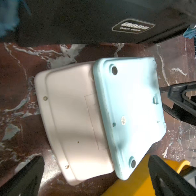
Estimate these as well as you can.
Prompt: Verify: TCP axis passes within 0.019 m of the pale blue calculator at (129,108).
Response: No.

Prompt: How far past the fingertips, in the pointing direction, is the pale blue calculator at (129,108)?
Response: 0.040 m.

